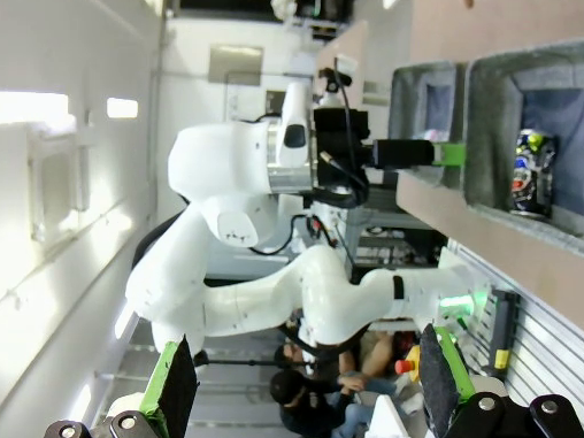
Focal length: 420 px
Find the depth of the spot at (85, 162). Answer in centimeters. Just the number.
330.2

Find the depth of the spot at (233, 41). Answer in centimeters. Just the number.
527.1

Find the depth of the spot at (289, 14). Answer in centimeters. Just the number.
474.0

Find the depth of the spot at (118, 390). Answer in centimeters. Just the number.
364.4

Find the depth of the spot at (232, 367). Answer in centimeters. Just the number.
441.9

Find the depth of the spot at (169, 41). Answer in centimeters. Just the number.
513.6

